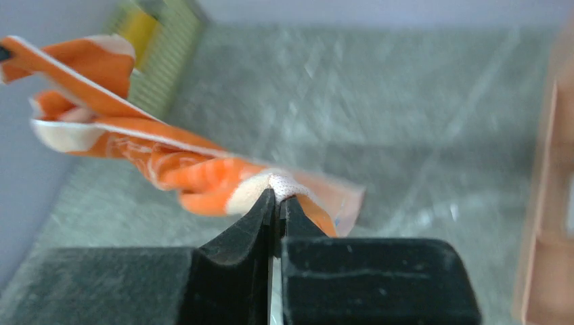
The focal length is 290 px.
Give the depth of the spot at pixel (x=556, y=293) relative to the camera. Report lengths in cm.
~28.3 cm
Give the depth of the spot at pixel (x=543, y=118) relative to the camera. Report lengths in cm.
~33.6 cm
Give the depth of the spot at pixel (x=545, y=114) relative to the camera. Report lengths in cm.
~33.6 cm
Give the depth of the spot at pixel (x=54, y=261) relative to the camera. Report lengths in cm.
~3.3 cm
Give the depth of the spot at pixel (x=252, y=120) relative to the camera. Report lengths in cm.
~50.8 cm
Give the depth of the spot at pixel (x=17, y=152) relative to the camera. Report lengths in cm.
~59.9 cm
